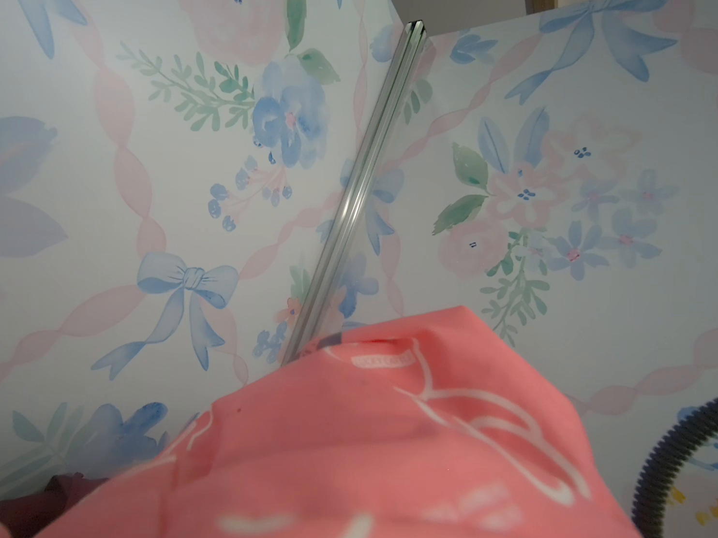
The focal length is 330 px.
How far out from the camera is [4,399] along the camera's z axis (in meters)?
0.271

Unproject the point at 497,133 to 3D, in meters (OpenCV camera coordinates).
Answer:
(0.208, -0.195, 0.544)

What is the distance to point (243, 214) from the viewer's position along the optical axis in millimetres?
459

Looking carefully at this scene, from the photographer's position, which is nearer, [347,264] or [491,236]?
[491,236]

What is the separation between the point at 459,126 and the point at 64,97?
0.541 metres

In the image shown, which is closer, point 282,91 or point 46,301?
point 46,301

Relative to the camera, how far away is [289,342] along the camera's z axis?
1.969 ft

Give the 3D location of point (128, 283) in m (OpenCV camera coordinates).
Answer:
(-0.273, 0.016, 0.346)

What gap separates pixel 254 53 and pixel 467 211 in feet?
1.225

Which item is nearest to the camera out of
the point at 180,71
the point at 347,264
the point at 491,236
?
the point at 180,71

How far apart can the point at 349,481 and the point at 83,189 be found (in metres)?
0.373

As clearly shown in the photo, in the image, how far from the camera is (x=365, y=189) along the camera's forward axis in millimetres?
631

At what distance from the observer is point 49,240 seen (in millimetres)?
278

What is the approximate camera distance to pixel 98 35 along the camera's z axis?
281mm

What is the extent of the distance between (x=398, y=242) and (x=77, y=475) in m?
0.538

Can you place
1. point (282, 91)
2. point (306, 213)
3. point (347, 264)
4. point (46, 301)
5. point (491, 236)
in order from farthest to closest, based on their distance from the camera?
point (347, 264) > point (306, 213) > point (491, 236) > point (282, 91) > point (46, 301)

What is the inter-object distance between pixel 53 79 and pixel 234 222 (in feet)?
0.771

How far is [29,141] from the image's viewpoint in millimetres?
253

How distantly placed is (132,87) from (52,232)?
0.162 metres

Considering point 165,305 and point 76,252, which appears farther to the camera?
point 165,305

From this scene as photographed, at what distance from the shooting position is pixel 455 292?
51.2cm

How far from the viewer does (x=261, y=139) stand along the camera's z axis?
0.454 meters

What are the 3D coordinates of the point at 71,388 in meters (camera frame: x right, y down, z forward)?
(-0.324, 0.127, 0.319)
